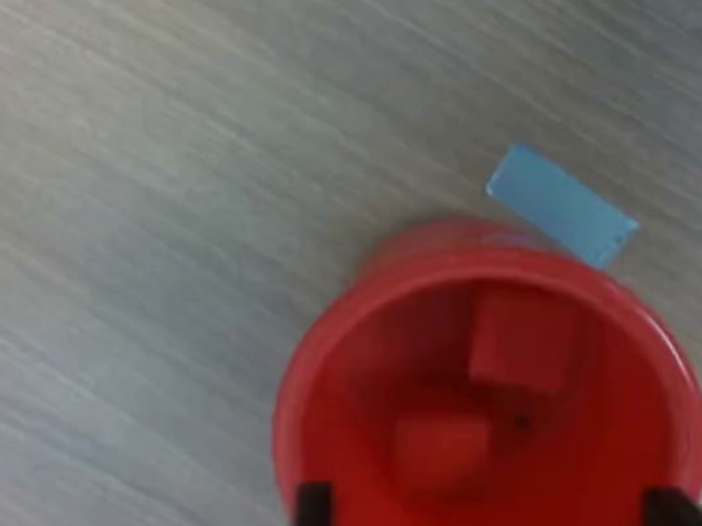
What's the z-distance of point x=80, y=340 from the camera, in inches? 10.2 in.
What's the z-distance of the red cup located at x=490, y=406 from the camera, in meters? 0.248 m.
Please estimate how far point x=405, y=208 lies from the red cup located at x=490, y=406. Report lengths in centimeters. 6.6 cm.
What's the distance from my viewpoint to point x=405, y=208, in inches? 9.5 in.
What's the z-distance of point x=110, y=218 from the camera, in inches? 9.7 in.
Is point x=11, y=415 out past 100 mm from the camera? Yes.
